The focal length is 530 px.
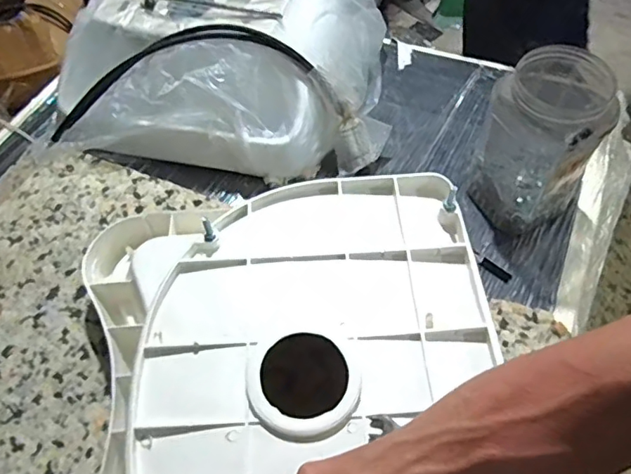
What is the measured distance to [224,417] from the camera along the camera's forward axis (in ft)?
1.65

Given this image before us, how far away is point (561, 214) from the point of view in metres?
0.91

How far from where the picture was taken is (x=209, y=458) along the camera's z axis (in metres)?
0.48

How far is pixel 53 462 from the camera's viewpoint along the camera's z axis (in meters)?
0.71

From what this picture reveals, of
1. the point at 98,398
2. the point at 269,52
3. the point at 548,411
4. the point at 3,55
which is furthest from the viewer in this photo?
the point at 3,55

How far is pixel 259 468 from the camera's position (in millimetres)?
474

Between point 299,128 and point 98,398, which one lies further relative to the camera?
point 299,128

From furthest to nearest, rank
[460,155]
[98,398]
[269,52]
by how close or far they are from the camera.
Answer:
[460,155]
[269,52]
[98,398]

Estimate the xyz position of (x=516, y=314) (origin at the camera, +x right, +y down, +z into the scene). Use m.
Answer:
(0.288, 0.111, 0.753)

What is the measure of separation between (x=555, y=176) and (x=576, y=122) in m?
0.13

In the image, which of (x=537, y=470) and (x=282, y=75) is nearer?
(x=537, y=470)

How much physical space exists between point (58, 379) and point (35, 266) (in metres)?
0.21

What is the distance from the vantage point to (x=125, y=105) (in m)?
0.94

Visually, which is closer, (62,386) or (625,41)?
(62,386)

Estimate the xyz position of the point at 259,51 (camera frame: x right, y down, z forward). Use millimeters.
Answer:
(-98, -325, 923)

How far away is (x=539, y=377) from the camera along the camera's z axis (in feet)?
0.98

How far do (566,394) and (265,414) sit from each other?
0.960ft

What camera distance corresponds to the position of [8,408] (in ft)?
2.45

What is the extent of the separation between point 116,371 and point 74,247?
292 millimetres

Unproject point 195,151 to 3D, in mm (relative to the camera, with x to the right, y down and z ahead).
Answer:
(-231, -165, 1014)

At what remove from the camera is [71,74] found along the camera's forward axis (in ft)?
3.31

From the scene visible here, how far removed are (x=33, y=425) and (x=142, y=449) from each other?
343mm

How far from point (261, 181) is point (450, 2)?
1.41 m
